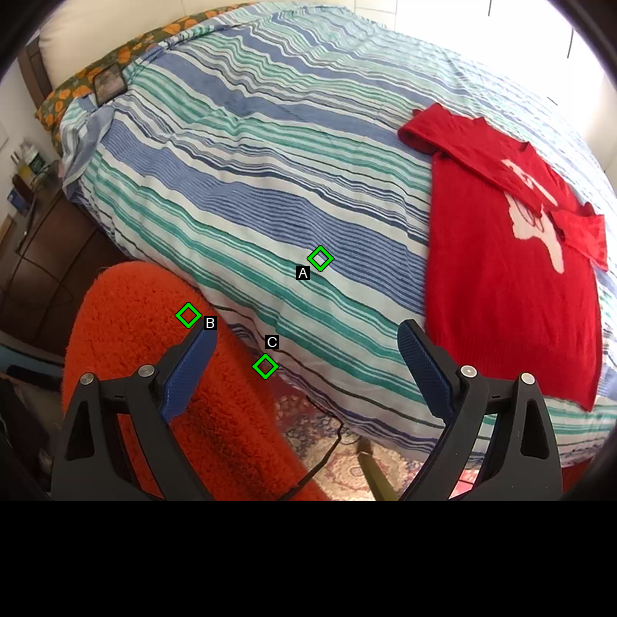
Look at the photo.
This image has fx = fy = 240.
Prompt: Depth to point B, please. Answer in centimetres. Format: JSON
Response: {"result_cm": 14.0}

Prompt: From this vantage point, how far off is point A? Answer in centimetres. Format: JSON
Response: {"result_cm": 17.5}

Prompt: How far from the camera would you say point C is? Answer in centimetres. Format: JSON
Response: {"result_cm": 16.6}

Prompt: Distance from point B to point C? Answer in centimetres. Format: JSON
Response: {"result_cm": 7.0}

